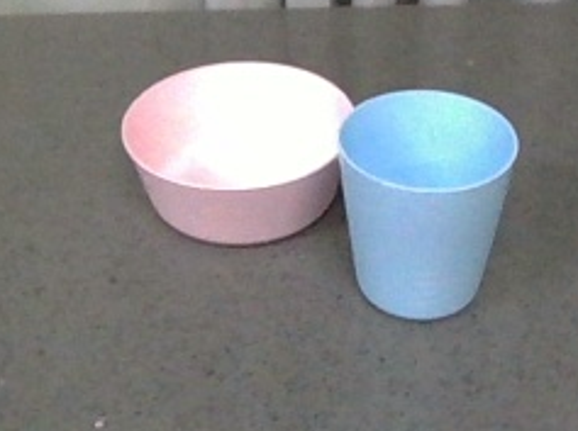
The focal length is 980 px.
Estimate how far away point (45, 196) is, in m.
0.53
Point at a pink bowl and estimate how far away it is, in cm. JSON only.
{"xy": [235, 140], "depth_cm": 55.1}
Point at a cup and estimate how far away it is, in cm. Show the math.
Pixel: (430, 157)
Edges: (383, 309), (443, 94)
Apparent size = √((443 − 383)² + (309 − 94)²) = 223 px
Actual size ≈ 10.2 cm
Distance = focal length × actual size / apparent size = 980 × 10.2 / 223 = 44.8 cm
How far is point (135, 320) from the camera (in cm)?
44.2
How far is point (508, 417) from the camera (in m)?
0.39
